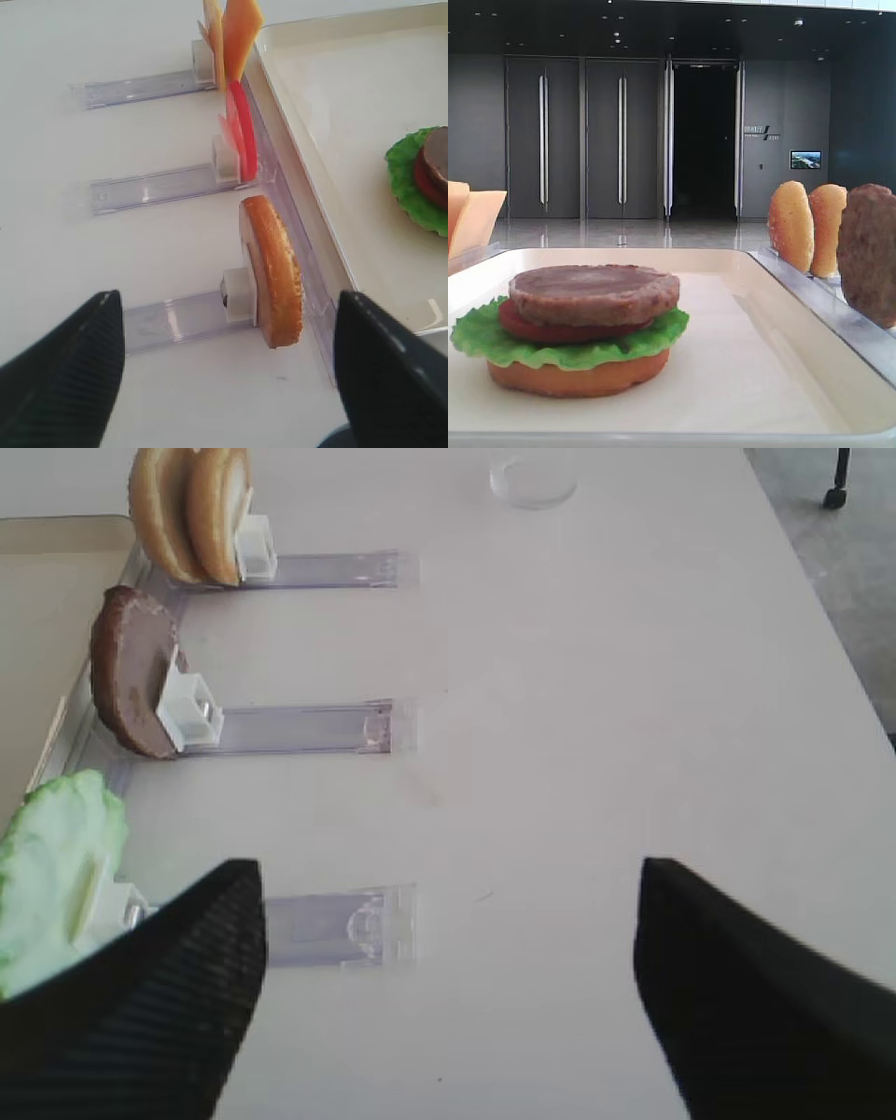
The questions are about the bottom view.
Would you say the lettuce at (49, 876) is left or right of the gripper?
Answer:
Left, as far as I can tell.
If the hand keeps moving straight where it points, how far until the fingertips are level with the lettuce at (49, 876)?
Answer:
Something like 13.1 centimeters.
